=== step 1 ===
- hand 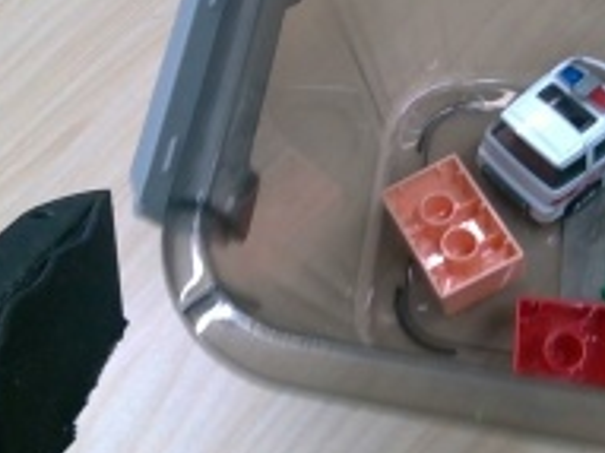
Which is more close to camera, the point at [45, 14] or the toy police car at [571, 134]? toy police car at [571, 134]
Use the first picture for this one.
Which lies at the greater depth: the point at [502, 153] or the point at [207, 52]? point at [502, 153]
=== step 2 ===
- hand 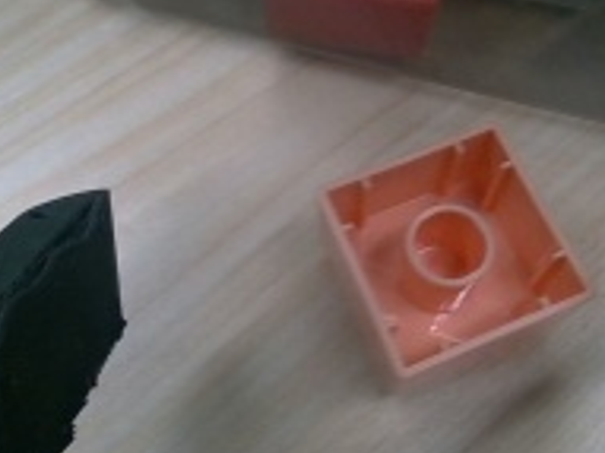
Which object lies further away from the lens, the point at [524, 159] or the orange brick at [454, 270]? point at [524, 159]
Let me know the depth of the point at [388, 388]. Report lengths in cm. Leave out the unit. 11.9
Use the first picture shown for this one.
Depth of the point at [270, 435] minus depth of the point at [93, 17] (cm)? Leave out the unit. -9.9
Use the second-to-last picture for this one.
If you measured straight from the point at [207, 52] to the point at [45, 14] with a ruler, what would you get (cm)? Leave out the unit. 22.3
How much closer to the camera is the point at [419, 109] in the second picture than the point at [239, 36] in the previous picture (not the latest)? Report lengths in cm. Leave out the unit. 3.2
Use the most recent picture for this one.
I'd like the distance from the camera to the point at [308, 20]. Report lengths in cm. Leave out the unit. 13.3
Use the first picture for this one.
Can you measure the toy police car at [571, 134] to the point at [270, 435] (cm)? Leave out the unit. 15.2
